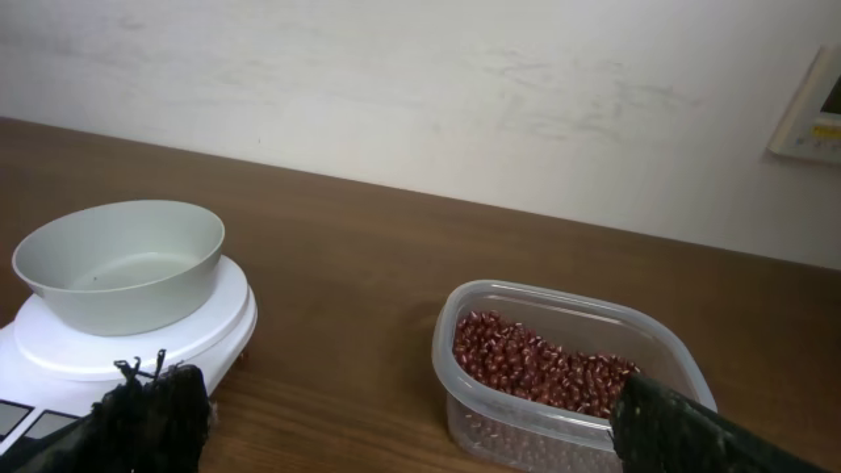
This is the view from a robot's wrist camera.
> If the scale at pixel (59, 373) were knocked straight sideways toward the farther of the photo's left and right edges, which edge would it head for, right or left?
Right.
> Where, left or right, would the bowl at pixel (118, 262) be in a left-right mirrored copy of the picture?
Right.
